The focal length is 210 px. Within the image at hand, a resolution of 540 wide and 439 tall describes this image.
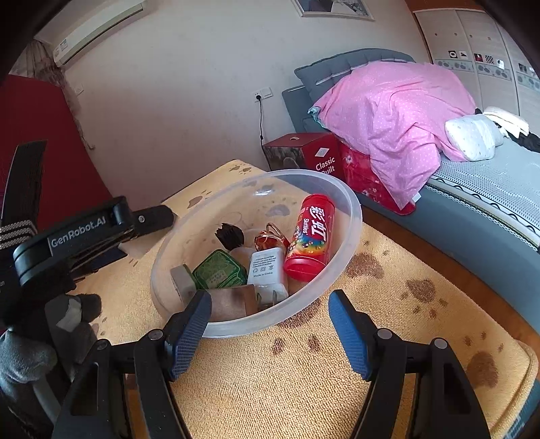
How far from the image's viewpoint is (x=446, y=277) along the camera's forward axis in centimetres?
71.6

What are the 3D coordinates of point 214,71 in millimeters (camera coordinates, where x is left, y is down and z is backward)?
(426, -1236, -1136)

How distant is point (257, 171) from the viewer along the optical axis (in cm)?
40.8

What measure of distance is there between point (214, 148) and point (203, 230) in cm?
135.2

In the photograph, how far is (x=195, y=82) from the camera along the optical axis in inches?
44.59

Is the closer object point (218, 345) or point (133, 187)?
point (218, 345)

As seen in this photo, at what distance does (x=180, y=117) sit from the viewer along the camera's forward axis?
1.223 metres

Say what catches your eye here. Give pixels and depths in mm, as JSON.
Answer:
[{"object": "bowl", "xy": [337, 188], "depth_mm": 204}]

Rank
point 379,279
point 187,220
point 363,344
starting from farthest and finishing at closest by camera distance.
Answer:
point 187,220
point 379,279
point 363,344

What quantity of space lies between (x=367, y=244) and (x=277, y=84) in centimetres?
169.8

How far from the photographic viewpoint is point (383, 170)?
923mm

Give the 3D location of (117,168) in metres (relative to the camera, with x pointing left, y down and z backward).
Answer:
(1.160, -0.525, -1.190)

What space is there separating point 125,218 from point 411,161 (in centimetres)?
102.3

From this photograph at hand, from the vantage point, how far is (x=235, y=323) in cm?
11.8

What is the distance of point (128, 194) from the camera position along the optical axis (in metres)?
1.310

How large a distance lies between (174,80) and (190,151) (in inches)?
23.46

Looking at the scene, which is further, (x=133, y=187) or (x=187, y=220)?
(x=133, y=187)

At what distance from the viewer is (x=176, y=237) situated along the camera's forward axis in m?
0.253
